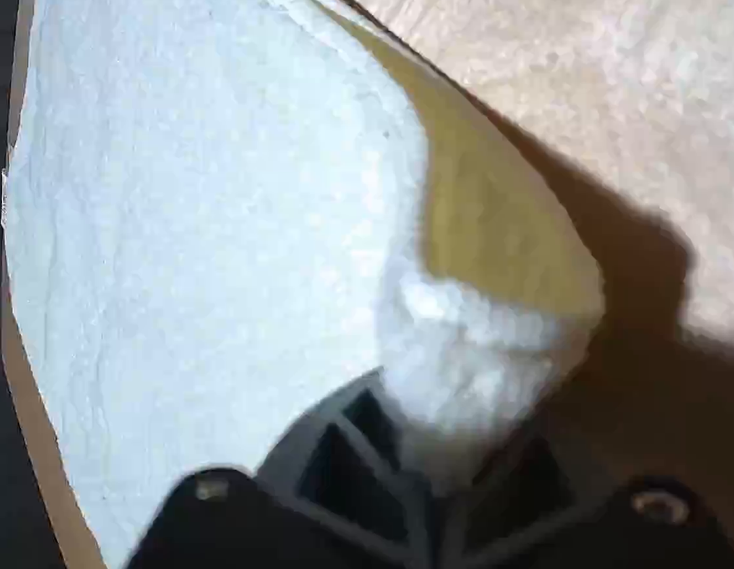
how far the point at (497, 366) from the cream towel at (198, 196)
(Unit: cm) 12.2 cm
What is the distance between the camera and the cream towel at (198, 196), in cm? 18.4 cm
depth of the point at (497, 366)
(Unit: cm) 8.8 cm
Could you check which is nearer to the camera, the point at (380, 116) or the point at (251, 286)? the point at (380, 116)
I need to know which is nearer the camera, the point at (85, 211) or the point at (686, 362). the point at (686, 362)
Quick one: depth of the point at (258, 84), in cm? 15.4 cm
Quick check: how far is the point at (686, 362) from the point at (85, 211), in cm? 25.2 cm
